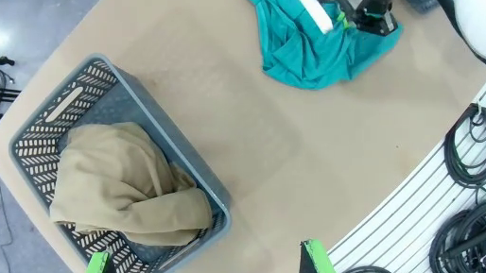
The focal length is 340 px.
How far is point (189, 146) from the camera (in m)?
0.54
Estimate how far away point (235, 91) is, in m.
0.54
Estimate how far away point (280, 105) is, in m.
0.53
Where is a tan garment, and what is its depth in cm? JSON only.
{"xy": [118, 184], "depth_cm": 43.6}
